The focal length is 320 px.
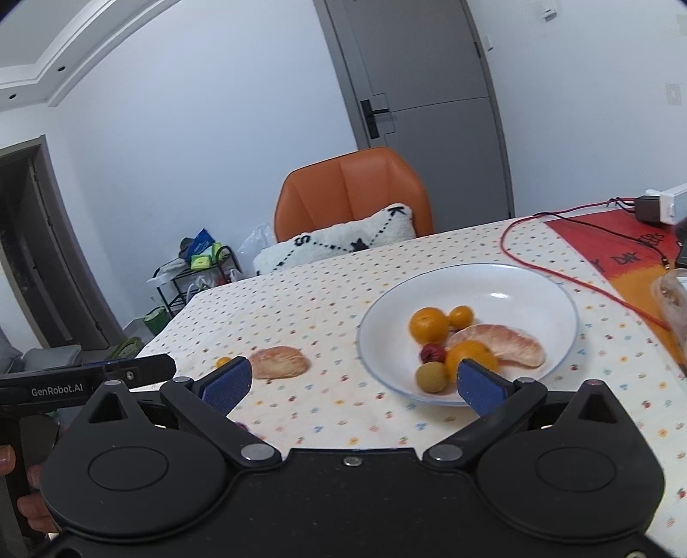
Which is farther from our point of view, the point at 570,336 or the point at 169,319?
the point at 169,319

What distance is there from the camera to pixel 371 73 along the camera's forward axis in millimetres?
1541

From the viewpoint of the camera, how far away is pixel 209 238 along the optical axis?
6.692 feet

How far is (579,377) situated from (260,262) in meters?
0.84

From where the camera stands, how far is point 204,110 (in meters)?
1.68

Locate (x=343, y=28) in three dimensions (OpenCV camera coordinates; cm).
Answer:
(-5.5, -146.6, 141.3)

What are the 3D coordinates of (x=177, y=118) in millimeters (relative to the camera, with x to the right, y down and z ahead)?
(-1172, -1099, 1698)

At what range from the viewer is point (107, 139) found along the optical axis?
1741mm

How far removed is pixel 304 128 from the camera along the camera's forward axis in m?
1.73

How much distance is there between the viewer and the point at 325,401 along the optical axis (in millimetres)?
282

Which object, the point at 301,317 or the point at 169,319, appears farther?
the point at 169,319

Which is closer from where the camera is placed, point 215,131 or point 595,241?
point 595,241

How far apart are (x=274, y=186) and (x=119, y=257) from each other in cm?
157.7

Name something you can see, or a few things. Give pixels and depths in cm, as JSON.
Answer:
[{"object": "white plate", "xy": [537, 279], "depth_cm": 29.4}]

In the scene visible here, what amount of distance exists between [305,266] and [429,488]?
0.58 metres

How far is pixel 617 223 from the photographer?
40.9 centimetres

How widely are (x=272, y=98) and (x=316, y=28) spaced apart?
51.4 cm

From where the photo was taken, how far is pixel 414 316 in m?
0.30
